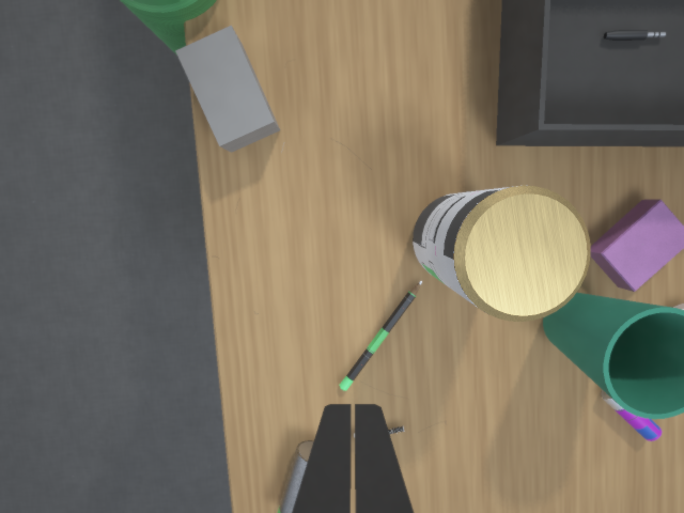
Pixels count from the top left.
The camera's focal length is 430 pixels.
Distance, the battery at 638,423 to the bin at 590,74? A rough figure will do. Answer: About 10 in
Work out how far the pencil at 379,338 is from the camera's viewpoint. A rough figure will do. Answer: About 13 in
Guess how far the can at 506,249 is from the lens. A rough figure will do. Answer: About 8 in
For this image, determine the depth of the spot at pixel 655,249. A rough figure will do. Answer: About 12 in
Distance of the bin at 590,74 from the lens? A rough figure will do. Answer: About 12 in
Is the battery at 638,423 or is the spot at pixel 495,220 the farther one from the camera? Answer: The battery at 638,423
